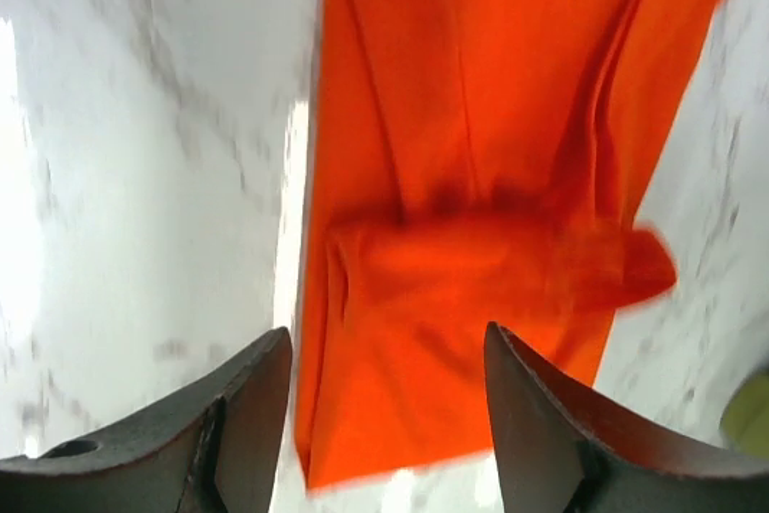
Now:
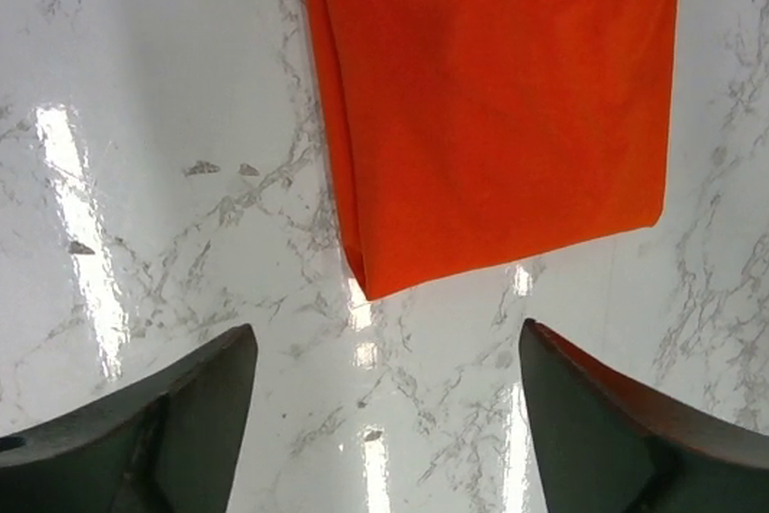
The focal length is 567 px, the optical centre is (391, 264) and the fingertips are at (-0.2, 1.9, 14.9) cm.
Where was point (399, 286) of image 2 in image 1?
[338, 477]
